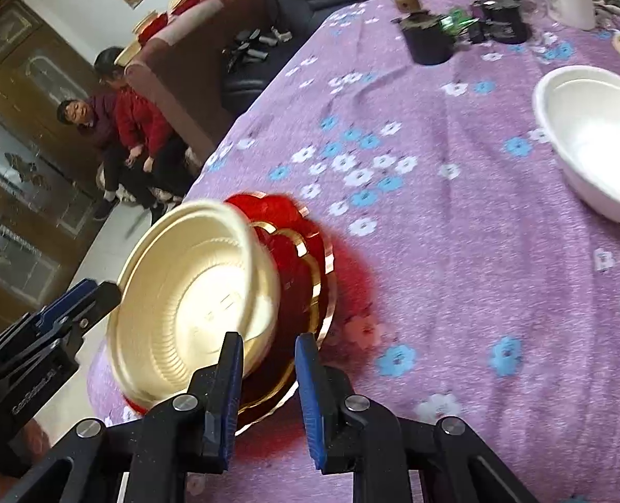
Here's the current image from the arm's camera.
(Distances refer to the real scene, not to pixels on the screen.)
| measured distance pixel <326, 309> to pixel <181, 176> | 1559 mm. |
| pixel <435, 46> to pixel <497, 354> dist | 346 mm. |
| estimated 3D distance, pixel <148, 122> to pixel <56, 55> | 2019 mm. |
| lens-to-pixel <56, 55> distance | 1890 mm. |
